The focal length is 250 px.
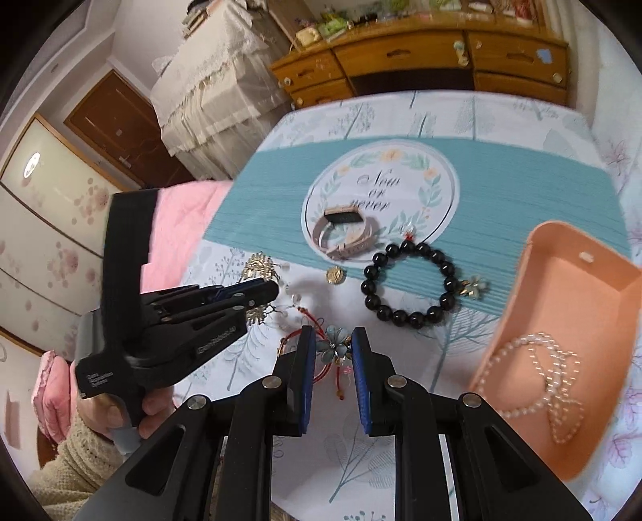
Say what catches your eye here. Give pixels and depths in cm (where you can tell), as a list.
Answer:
- red cord (296, 333)
- printed cloth (501, 192): 21.0 cm
- blue flower (335, 345)

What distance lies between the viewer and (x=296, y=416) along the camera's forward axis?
0.070 m

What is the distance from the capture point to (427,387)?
6.96 inches

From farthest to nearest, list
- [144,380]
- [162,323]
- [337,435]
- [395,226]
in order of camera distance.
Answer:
[395,226]
[337,435]
[162,323]
[144,380]

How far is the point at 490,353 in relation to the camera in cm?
12.7

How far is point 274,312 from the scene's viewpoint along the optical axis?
279 mm

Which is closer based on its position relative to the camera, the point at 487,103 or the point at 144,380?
the point at 144,380

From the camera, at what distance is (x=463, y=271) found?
0.662ft

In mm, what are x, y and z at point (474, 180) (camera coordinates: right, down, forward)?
(162, -108, 231)

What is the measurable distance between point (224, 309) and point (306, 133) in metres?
0.414

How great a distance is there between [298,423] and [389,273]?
0.187 metres

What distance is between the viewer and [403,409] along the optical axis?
66 millimetres

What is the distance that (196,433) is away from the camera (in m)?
0.051

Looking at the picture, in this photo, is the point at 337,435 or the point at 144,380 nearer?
the point at 144,380

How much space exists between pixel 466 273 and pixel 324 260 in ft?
0.501

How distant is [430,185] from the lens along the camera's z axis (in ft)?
0.835

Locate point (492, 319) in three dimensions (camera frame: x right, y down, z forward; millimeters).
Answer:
(137, 37, 174)

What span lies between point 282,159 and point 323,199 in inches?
6.87
